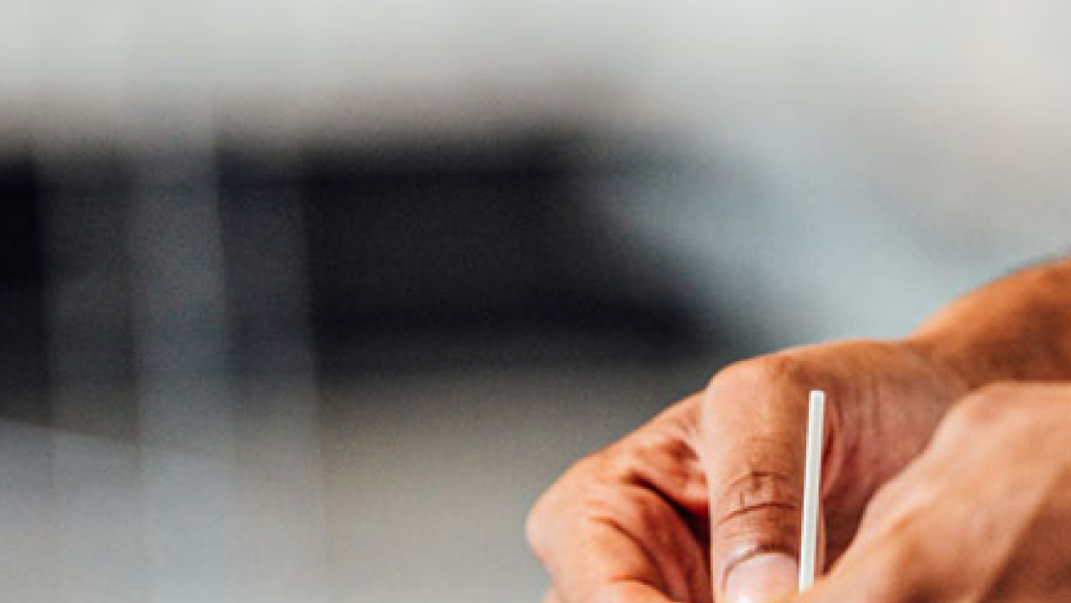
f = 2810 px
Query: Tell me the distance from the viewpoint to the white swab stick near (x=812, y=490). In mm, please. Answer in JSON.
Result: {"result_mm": 451}
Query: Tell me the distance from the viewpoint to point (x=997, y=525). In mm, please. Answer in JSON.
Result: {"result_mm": 358}
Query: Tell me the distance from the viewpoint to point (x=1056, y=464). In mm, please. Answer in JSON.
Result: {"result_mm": 359}
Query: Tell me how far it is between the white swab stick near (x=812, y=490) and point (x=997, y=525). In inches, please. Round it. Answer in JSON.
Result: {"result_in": 4}
